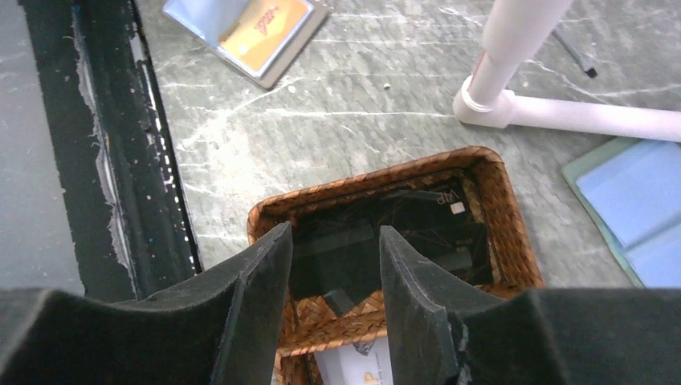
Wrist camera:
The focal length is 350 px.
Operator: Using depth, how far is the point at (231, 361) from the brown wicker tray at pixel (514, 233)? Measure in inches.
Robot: Approximately 8.9 in.
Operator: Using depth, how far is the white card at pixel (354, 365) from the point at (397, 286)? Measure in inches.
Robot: Approximately 9.7 in.
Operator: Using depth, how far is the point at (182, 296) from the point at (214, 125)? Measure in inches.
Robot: Approximately 12.2 in.
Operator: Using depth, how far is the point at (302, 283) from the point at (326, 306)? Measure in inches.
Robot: Approximately 1.2 in.
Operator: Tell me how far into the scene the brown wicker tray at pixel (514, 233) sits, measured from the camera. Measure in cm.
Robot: Approximately 24.7 cm.
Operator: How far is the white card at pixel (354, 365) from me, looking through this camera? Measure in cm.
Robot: Approximately 30.3 cm.
